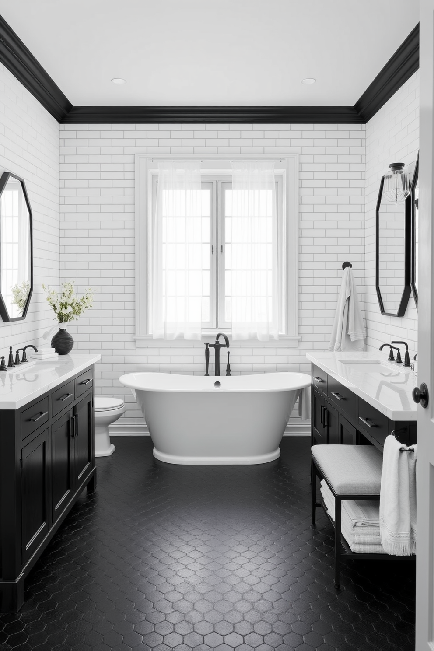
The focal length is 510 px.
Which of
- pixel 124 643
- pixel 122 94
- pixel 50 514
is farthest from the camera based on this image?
pixel 122 94

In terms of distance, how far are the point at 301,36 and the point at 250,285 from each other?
2.19m

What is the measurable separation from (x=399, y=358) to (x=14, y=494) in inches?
101

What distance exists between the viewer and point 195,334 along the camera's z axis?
16.4ft

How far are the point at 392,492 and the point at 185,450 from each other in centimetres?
243

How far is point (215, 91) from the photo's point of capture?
448cm

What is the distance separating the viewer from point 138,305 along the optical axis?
504 centimetres

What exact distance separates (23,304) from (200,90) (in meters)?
2.39

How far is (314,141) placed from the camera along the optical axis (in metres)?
5.00

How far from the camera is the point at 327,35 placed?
3.51m

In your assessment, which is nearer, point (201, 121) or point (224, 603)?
point (224, 603)

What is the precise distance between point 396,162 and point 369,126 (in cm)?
160

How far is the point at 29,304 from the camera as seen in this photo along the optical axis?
4059 mm

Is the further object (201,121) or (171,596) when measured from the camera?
(201,121)

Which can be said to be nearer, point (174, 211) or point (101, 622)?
point (101, 622)

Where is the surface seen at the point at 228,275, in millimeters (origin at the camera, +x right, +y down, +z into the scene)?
(116, -499, 5109)

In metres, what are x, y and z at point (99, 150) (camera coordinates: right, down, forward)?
(-1.15, -1.72, 5.00)

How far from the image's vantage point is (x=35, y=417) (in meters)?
2.51

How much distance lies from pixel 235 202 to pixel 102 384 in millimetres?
2241

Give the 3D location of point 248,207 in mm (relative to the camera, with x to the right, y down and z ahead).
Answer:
(306, -1159, 4984)

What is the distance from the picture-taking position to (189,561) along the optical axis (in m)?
2.71

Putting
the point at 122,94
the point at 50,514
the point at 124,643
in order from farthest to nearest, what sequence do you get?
the point at 122,94 > the point at 50,514 > the point at 124,643

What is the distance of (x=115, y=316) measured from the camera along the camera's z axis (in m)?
5.09
